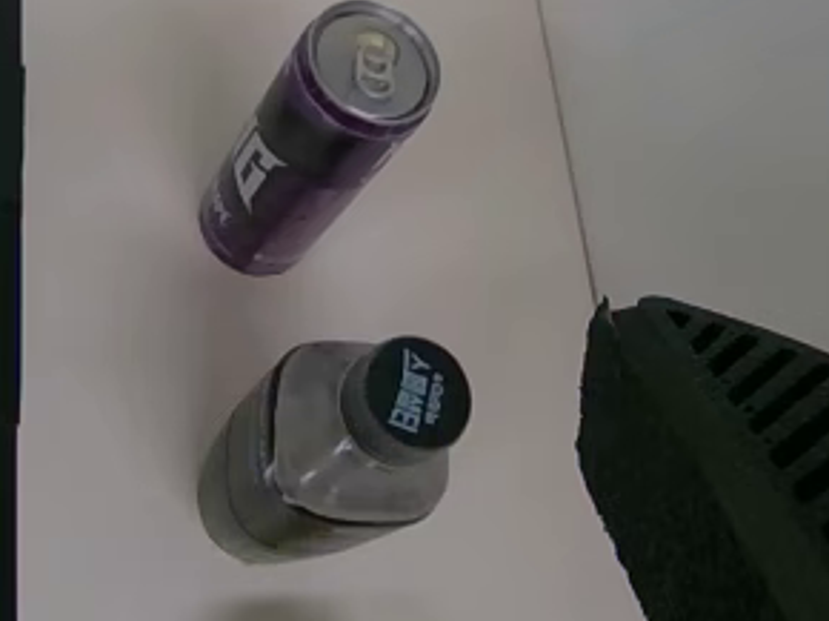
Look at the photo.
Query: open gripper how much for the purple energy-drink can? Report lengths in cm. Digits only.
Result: 5.2
